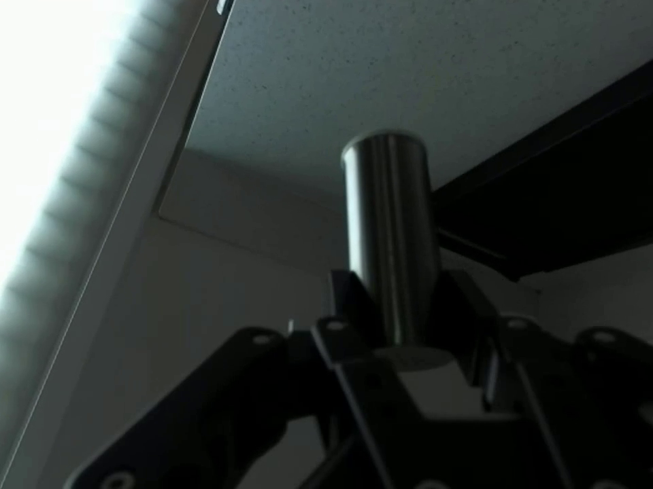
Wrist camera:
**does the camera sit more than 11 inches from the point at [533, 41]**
Yes.

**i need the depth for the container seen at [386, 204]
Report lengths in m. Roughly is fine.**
0.17 meters.

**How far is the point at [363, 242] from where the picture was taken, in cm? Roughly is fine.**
17 centimeters.

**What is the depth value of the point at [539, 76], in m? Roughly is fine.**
0.44 meters.

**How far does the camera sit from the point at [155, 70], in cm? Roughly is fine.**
77 centimeters.

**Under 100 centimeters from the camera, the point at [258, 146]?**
Yes.

